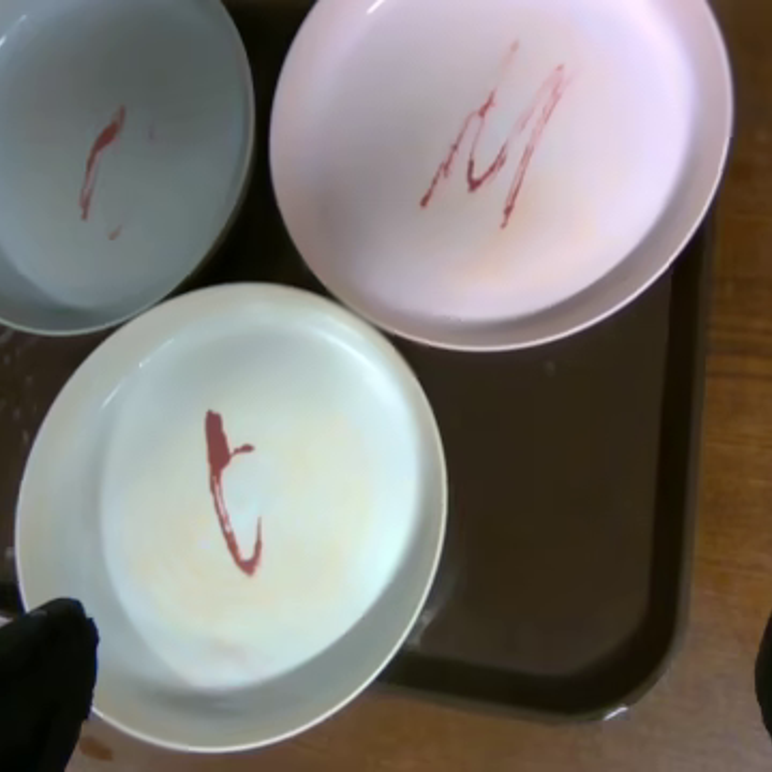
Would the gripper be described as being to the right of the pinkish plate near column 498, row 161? no
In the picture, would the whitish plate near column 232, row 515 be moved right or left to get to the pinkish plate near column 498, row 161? right
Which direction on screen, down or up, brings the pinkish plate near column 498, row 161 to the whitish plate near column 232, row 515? down
